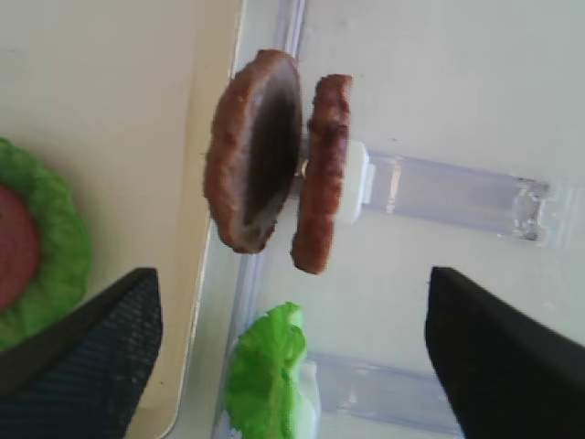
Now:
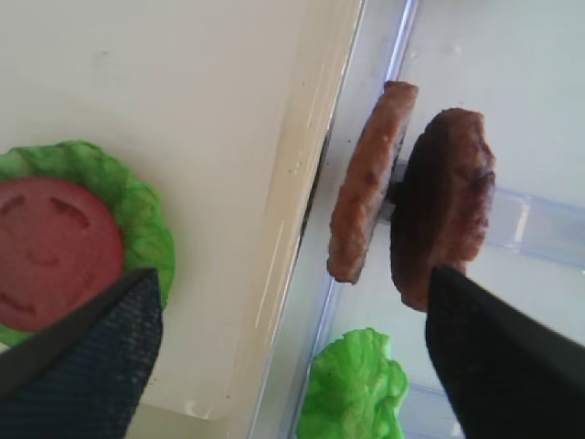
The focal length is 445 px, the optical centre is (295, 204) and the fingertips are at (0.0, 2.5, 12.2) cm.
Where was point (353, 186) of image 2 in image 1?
[215, 149]
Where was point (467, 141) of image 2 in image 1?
[324, 99]
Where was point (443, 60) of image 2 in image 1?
[338, 33]
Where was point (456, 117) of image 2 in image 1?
[324, 81]
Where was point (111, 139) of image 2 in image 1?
[23, 134]
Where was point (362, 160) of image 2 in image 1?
[221, 122]
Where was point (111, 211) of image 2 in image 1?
[26, 202]
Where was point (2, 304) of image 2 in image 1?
out of view
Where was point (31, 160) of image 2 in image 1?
out of view
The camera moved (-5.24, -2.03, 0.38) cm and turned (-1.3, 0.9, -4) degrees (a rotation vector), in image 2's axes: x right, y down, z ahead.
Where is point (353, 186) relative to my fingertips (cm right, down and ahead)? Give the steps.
Match in image 1: (215, 149)
Lens distortion: small
Without the rotation = (215, 149) rotated by (1.3, -0.9, 4) degrees = (212, 133)
Parallax in x = 212 - 353 = -141 px
Pixels from centre = 212 - 295 = -83 px
Depth = (focal length · move right - pixels from centre · move ahead) / parallax = (445 · (-5.24) - (-83) · 0.38) / (-141) = (-2331.8 - (-31.54)) / (-141) = -2300.26 / (-141) = 16.3 cm
Right of the camera = (x - centre x) · depth / focal length = (353 - 295) · 16.3 / 445 = 2.1 cm
Down from the camera = (y - centre y) · depth / focal length = (186 - 204) · 16.3 / 445 = -0.7 cm
From the fingertips = (right, down, depth) - fingertips = (2.1, -0.7, 16.3) - (0.0, 2.5, 12.2) = (2.1, -3.2, 4.1) cm
Would closing now pinch that exact spot? no
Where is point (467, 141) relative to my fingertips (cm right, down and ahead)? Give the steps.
Match in image 1: (324, 99)
Lens distortion: small
Without the rotation = (324, 99) rotated by (1.3, -0.9, 4) degrees = (325, 90)
Parallax in x = 325 - 467 = -142 px
Pixels from centre = 325 - 295 = 30 px
Depth = (focal length · move right - pixels from centre · move ahead) / parallax = (445 · (-5.24) - 30 · 0.38) / (-142) = (-2331.8 - 11.4) / (-142) = -2343.2 / (-142) = 16.5 cm
Right of the camera = (x - centre x) · depth / focal length = (467 - 295) · 16.5 / 445 = 6.4 cm
Down from the camera = (y - centre y) · depth / focal length = (141 - 204) · 16.5 / 445 = -2.3 cm
From the fingertips = (right, down, depth) - fingertips = (6.4, -2.3, 16.5) - (0.0, 2.5, 12.2) = (6.4, -4.8, 4.3) cm
Would closing now pinch that exact spot? no
